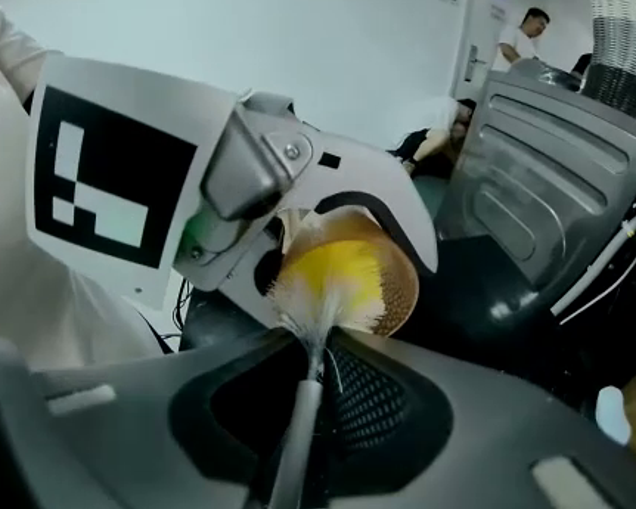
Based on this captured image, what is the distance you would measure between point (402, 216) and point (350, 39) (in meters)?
1.84

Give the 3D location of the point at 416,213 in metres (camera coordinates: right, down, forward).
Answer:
(0.058, -0.023, 0.121)

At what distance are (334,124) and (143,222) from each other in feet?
6.26

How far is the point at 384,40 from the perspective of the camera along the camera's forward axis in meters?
1.17

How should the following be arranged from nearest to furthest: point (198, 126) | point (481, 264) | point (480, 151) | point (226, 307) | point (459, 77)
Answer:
point (198, 126)
point (226, 307)
point (481, 264)
point (480, 151)
point (459, 77)

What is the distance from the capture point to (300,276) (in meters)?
0.11

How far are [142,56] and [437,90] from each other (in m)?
2.42

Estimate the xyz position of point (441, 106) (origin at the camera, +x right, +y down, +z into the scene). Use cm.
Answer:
(114.3, -131.2, 159.3)

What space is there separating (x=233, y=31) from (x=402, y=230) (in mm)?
1830

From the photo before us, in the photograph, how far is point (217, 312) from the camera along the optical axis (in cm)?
25.5

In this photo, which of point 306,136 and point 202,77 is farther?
point 202,77

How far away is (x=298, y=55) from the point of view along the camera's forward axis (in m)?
1.20

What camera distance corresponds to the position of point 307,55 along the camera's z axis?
1.21 meters

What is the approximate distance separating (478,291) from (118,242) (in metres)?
0.39

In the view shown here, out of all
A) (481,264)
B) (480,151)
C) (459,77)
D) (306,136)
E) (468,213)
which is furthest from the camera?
(459,77)

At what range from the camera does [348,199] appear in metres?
0.12

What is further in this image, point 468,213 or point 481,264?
point 468,213

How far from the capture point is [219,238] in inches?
4.33

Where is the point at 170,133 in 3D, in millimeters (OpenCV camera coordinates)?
(-52, -41, 62)

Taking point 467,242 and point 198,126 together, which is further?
point 467,242

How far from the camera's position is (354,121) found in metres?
1.65

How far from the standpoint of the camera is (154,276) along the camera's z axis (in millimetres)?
97

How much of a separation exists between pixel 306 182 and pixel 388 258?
0.06 meters
